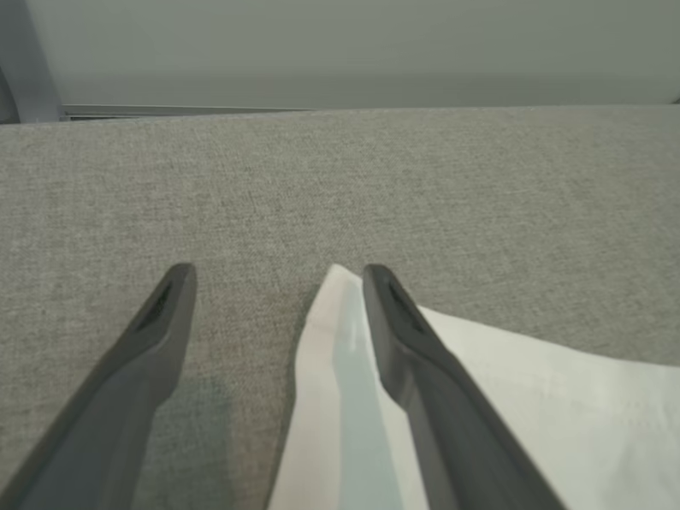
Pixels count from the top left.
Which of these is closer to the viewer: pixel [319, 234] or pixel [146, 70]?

pixel [319, 234]

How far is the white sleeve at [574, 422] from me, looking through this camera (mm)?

112 mm

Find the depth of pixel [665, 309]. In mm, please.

139 mm

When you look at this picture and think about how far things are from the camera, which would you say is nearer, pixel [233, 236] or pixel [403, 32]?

pixel [233, 236]

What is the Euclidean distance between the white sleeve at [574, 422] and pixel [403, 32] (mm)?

387 mm

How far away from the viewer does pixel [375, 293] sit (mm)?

91 mm

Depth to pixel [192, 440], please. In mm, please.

84 mm

